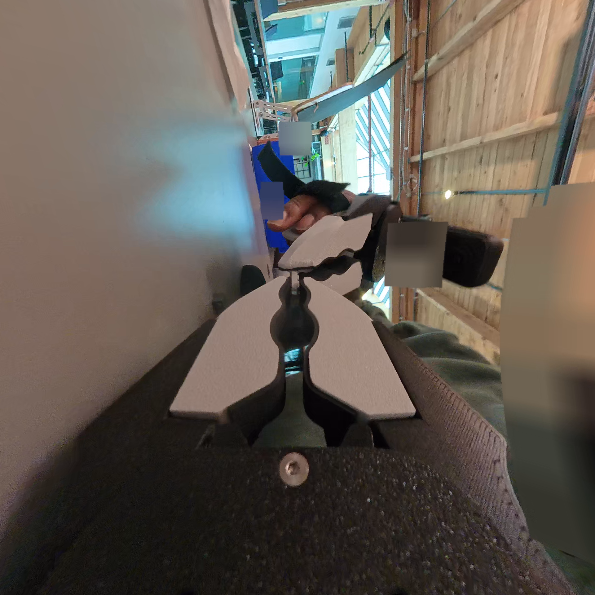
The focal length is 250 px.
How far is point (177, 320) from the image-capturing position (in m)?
0.137

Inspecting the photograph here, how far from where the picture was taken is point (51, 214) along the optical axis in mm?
74

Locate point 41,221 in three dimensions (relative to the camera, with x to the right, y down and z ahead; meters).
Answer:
(-0.073, -0.022, 0.071)

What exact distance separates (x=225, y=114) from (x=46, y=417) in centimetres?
39.4

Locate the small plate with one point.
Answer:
[294, 283]

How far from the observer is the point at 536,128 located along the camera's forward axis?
8.006ft

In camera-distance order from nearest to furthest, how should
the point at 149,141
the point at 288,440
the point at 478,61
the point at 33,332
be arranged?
the point at 33,332 < the point at 149,141 < the point at 288,440 < the point at 478,61

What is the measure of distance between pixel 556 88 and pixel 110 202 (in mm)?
3882

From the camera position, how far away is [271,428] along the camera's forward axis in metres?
0.229

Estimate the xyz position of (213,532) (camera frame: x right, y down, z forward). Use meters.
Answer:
(-0.014, 0.039, 0.041)

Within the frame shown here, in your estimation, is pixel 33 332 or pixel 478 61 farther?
pixel 478 61

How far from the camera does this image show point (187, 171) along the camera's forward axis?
18.2 cm

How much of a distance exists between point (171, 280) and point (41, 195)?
0.227 feet

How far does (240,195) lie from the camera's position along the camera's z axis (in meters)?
0.375

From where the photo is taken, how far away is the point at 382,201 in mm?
202

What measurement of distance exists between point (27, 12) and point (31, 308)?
0.089 meters

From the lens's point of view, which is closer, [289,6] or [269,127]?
[269,127]

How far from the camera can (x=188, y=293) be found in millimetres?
156
